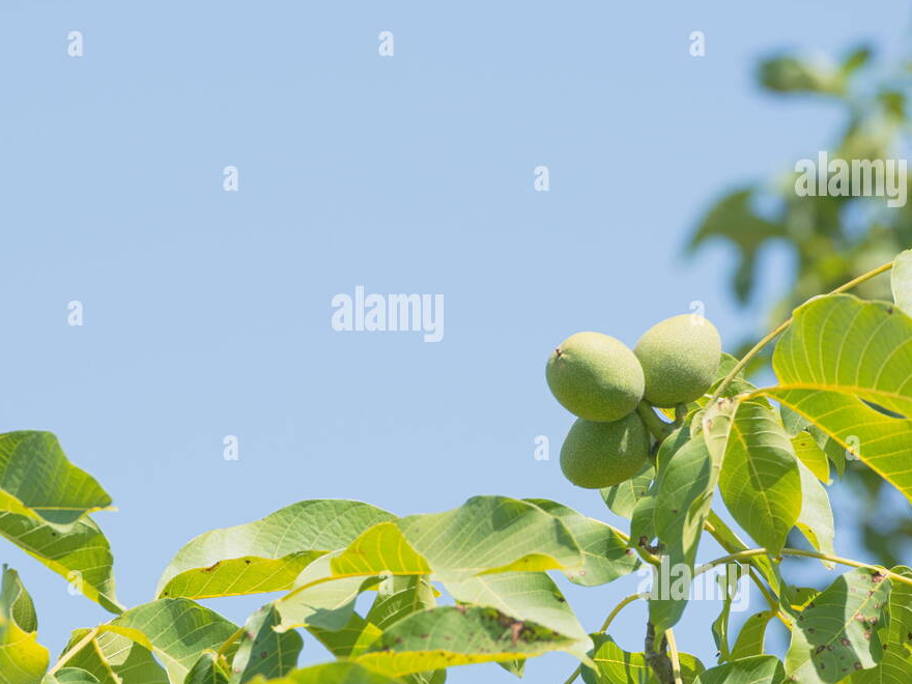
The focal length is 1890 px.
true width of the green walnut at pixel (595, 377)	1.6 inches
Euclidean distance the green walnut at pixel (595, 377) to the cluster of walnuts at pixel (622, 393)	0.6 inches
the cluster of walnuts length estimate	3.9 inches
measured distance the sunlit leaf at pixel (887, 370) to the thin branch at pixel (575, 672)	8.5 inches
